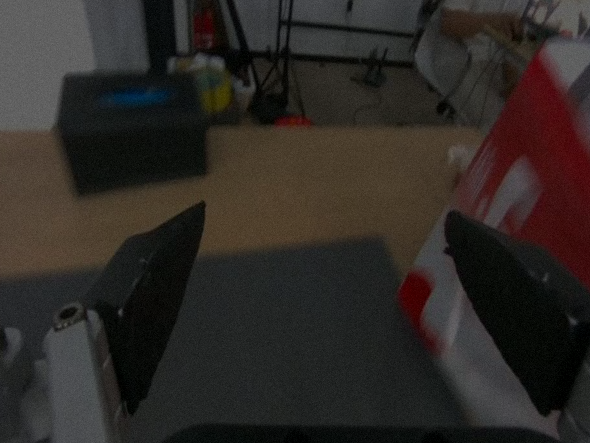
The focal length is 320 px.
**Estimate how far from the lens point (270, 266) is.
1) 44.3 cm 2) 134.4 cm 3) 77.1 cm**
1

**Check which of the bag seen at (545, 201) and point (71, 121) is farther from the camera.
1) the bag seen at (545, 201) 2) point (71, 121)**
2

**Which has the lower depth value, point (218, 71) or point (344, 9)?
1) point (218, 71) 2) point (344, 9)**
1

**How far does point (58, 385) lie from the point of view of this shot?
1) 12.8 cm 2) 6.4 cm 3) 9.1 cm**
2

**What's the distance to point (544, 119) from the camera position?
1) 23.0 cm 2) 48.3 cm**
1

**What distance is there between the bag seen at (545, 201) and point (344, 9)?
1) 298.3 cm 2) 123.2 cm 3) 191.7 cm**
1

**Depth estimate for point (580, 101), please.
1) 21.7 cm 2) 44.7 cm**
1

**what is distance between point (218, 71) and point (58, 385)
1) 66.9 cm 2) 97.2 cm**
2

